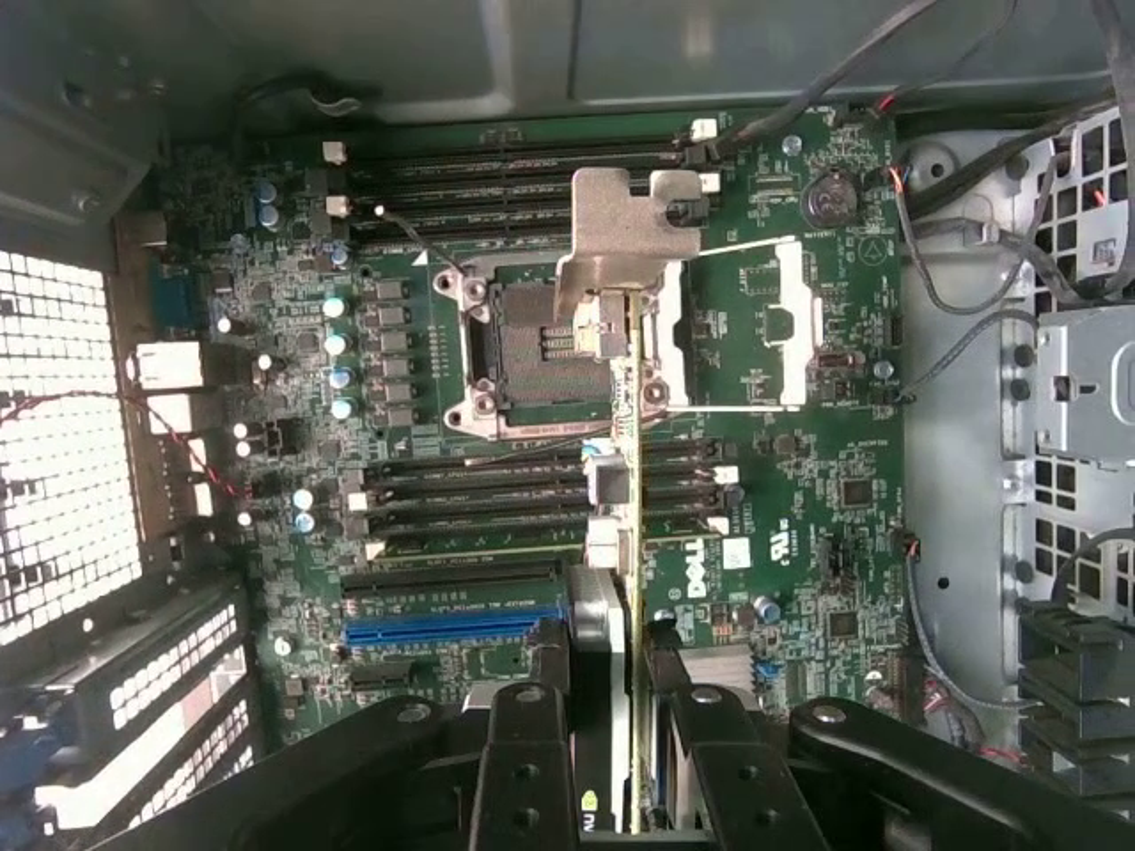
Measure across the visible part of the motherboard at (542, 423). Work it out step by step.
Real size ≈ 28.7 cm
Edge pixels: (210, 440), (896, 406)
Size in pixels = √((896 - 210)² + (440 - 406)²) = 687 px
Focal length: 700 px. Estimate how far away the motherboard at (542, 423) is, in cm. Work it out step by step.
Distance from the camera = focal length × real size / size in pixels = 700 × 28.7 / 687 = 29.2 cm
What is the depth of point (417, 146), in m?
0.28
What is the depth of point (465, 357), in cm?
28.3
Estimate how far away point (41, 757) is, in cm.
18.4
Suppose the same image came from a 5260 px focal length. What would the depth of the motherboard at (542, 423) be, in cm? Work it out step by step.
Distance from the camera = focal length × real size / size in pixels = 5260 × 28.7 / 687 = 219.7 cm
